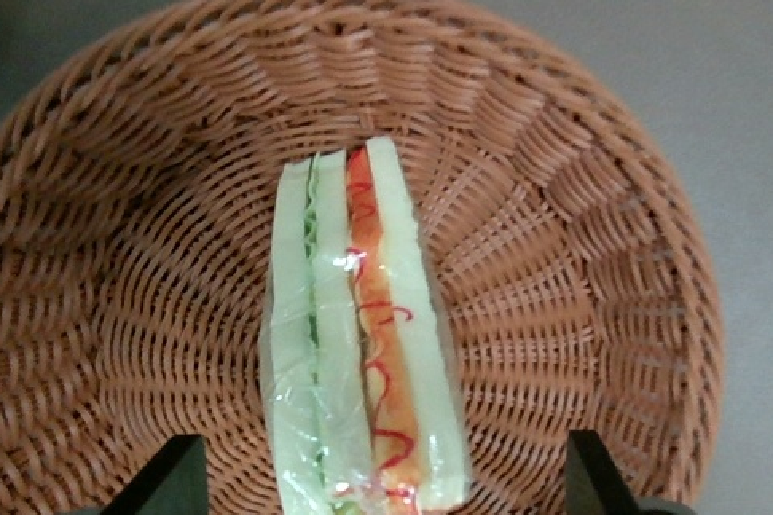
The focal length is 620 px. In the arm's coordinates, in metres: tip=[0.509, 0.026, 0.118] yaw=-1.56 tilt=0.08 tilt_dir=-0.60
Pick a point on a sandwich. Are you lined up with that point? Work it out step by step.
Sandwich: pixel (364, 357)
Spot straight below the gripper: (422, 392)
Offset right in the picture ≈ -0.019 m
Offset up in the picture ≈ 0.010 m
Picture right, in the arm's axes = (cos(yaw), sin(yaw)) = (cos(-1.56), sin(-1.56)) = (0.011, -1.000)
Picture up, in the arm's axes = (-sin(yaw), cos(yaw)) = (1.000, 0.011)
Move = offset right × picture right + offset up × picture up = -0.019 × (0.011, -1.000) + 0.010 × (1.000, 0.011) = (0.010, 0.019) m
New position = tip + move = (0.509, 0.026) + (0.010, 0.019) = (0.519, 0.045) m
Distance to move = √(0.010² + 0.019²) = 0.021 m
Lined up (within 0.02 m)? 0.021 ≥ 0.02, so no
